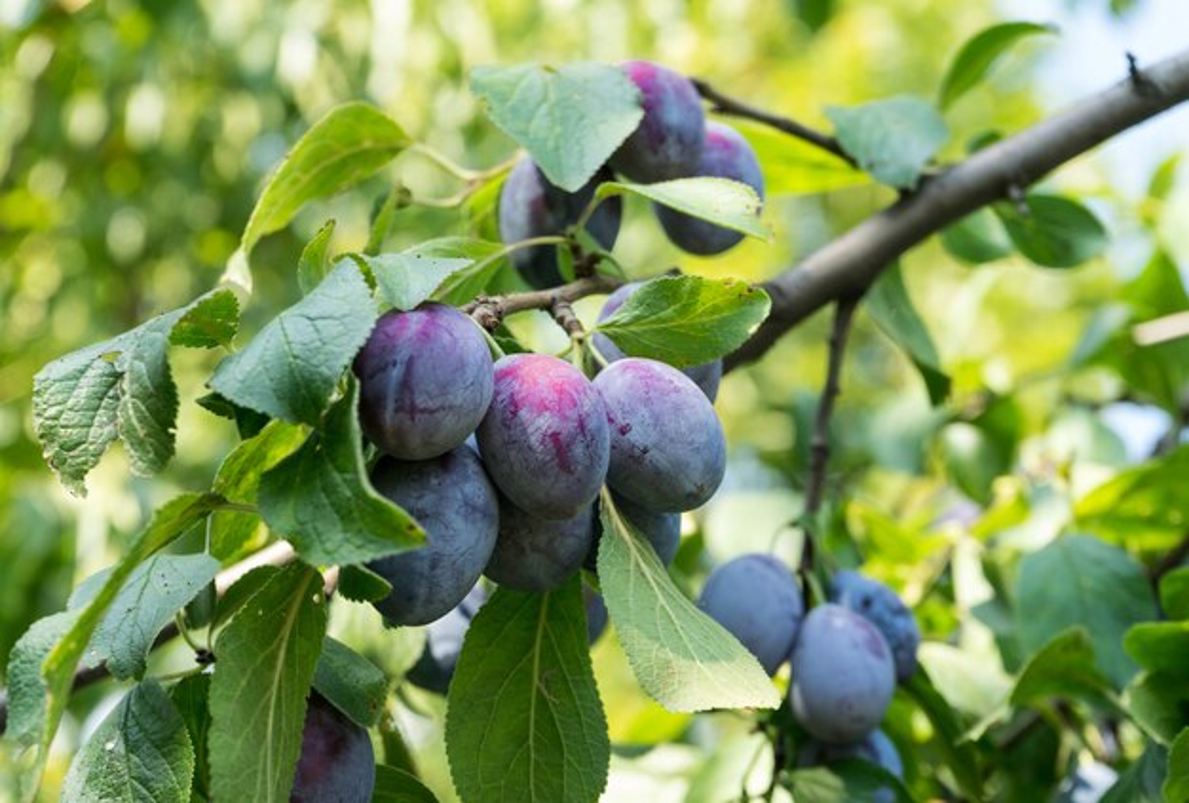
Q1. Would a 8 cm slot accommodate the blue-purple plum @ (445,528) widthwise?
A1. yep

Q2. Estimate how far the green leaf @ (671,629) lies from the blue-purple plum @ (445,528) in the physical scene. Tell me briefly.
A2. roughly 6.6 cm

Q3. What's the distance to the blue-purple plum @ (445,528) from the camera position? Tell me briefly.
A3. The blue-purple plum @ (445,528) sits about 48.0 cm away.

